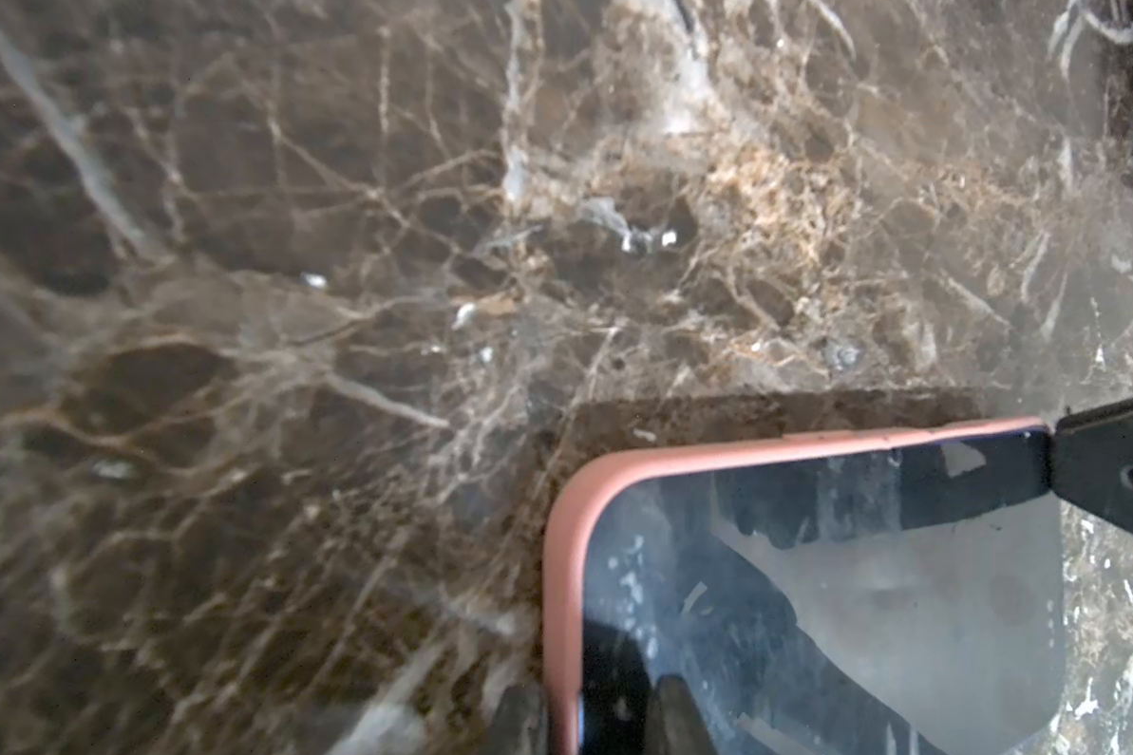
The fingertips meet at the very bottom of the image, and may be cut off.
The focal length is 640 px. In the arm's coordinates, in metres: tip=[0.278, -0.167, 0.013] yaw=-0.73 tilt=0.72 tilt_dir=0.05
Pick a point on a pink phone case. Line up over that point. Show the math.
Pink phone case: pixel (615, 471)
Where the gripper would land: (586, 723)
Error right in the image ≈ 0.004 m
Error up in the image ≈ 0.034 m
Image right, in the arm's axes = (cos(yaw), sin(yaw)) = (cos(-0.73), sin(-0.73)) = (0.745, -0.667)
Image up, in the arm's axes = (-sin(yaw), cos(yaw)) = (0.667, 0.745)
Move = error right × image right + error up × image up = 0.004 × (0.745, -0.667) + 0.034 × (0.667, 0.745) = (0.026, 0.023) m
Target = tip + move = (0.278, -0.167) + (0.026, 0.023) = (0.304, -0.144) m
Distance to move = √(0.026² + 0.023²) = 0.035 m
Already lined up (within 0.02 m)? 0.035 ≥ 0.02, so no
